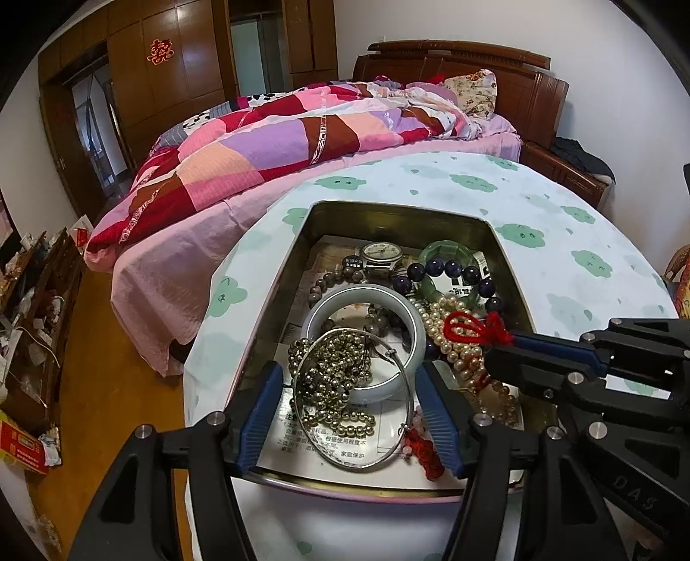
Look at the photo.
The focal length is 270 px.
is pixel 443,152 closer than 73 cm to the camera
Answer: Yep.
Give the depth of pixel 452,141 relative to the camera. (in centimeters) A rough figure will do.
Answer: 96 cm.
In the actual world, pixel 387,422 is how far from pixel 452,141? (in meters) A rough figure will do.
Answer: 1.20 m.
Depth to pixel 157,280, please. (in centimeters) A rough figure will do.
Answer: 59 cm.
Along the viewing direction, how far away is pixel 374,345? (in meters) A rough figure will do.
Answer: 0.16 m.
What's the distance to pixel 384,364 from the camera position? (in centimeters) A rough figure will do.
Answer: 16 cm.
